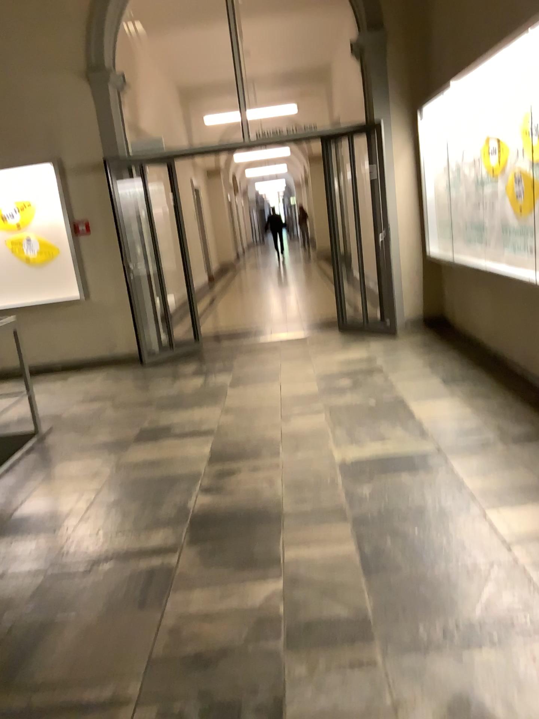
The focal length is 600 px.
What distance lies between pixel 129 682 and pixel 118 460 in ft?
6.60

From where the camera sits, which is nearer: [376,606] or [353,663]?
[353,663]

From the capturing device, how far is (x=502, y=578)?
2.19 meters

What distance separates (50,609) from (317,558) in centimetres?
107

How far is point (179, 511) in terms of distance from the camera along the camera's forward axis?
3.03 m

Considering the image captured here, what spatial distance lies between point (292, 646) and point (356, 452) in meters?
1.62

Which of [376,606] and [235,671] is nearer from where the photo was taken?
[235,671]

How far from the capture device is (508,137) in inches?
157

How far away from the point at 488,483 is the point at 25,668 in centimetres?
214

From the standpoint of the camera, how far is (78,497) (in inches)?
132

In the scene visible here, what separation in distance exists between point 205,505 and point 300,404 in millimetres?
1551

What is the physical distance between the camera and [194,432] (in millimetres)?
4148

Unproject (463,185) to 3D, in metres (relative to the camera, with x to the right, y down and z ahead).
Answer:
(1.53, -1.37, 4.79)

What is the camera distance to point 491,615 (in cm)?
201

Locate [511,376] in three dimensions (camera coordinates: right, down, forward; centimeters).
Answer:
(177, 14, 442)

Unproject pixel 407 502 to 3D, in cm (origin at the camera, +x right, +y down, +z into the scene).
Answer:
(64, 68, 283)

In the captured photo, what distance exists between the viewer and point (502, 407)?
3928 millimetres

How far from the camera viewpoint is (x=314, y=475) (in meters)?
3.25

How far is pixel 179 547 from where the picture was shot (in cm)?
268

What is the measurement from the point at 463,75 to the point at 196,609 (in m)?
4.10
